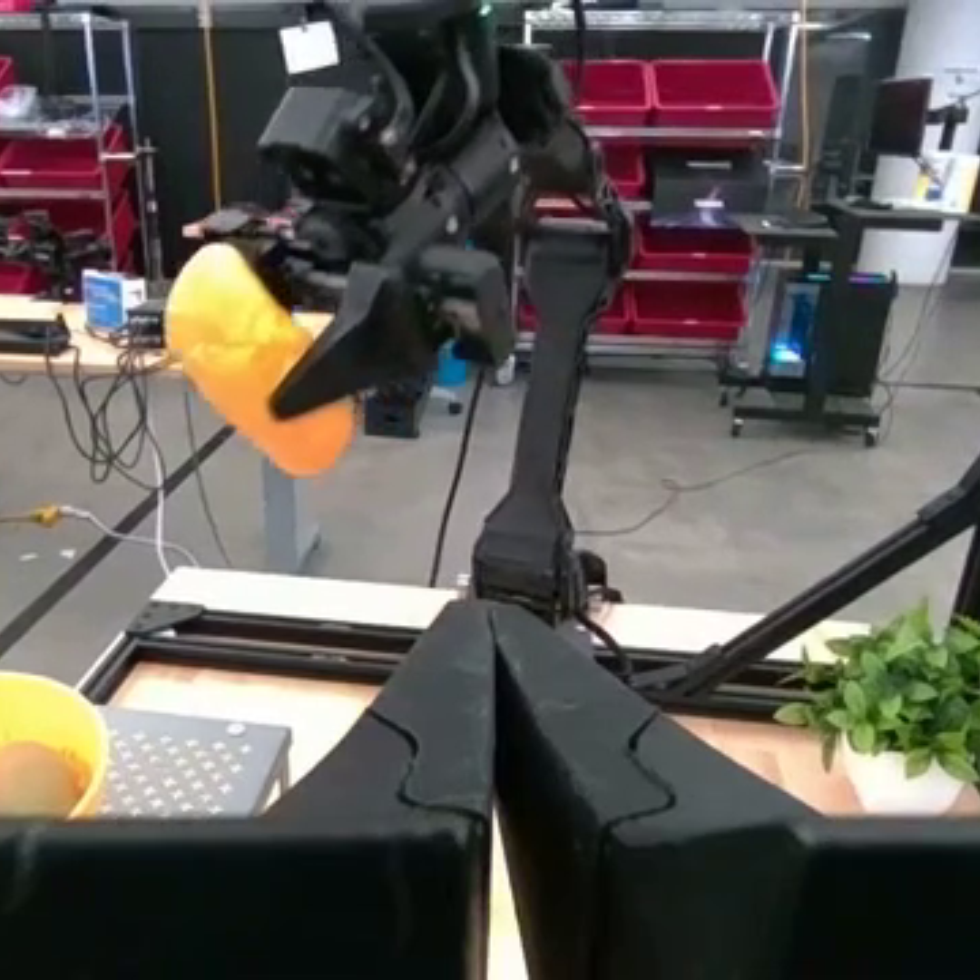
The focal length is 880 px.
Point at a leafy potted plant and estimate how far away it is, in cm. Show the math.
Location: (905, 709)
Edges: (887, 626), (956, 795)
Span in the image = √((956 − 887)² + (795 − 626)²) = 183 px
Physical span ≈ 13.2 cm
Distance = focal length × physical span / span in the image = 880 × 13.2 / 183 = 63.5 cm
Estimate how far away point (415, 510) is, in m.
3.212
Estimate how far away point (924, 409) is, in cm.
429.5
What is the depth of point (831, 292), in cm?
374.8
